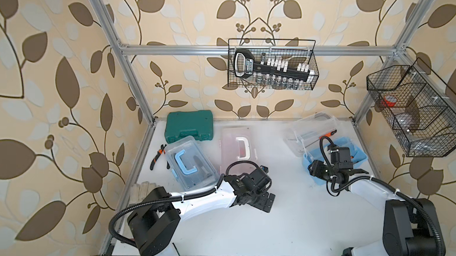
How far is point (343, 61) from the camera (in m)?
0.987
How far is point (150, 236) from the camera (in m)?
0.441
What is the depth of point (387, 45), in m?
0.930
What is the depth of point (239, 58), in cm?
85.7
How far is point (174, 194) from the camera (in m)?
0.491
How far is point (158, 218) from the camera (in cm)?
49.4
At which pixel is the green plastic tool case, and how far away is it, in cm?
(198, 124), 117.7 cm
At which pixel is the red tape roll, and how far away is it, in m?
(388, 100), 0.819 m
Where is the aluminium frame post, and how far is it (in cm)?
(109, 25), 85.2 cm
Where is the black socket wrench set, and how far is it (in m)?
(269, 72), 0.861 m
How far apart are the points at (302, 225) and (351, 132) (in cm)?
62.1
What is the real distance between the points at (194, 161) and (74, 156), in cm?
42.9
